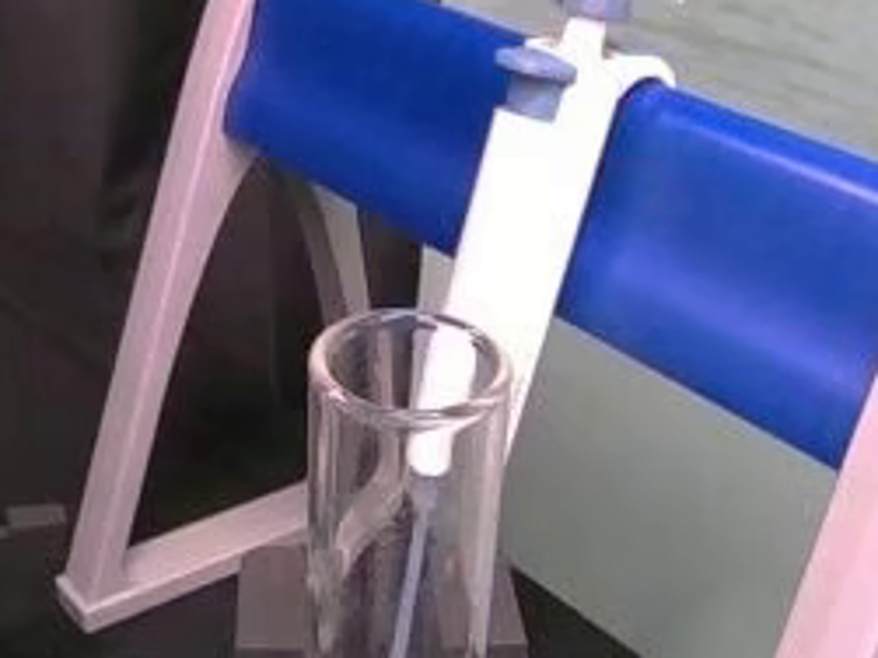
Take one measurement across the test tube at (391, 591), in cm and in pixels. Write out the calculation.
Real size ≈ 1.7 cm
Opposite edges: (309, 589), (487, 594)
Apparent size = √((487 − 309)² + (594 − 589)²) = 178 px
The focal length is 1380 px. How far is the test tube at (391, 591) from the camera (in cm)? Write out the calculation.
Depth = focal length × real size / apparent size = 1380 × 1.7 / 178 = 13.2 cm
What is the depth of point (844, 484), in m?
0.31
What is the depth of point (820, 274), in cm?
32.3
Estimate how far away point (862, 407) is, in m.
0.31
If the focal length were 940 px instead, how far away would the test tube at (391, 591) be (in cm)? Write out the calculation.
Depth = focal length × real size / apparent size = 940 × 1.7 / 178 = 9.0 cm
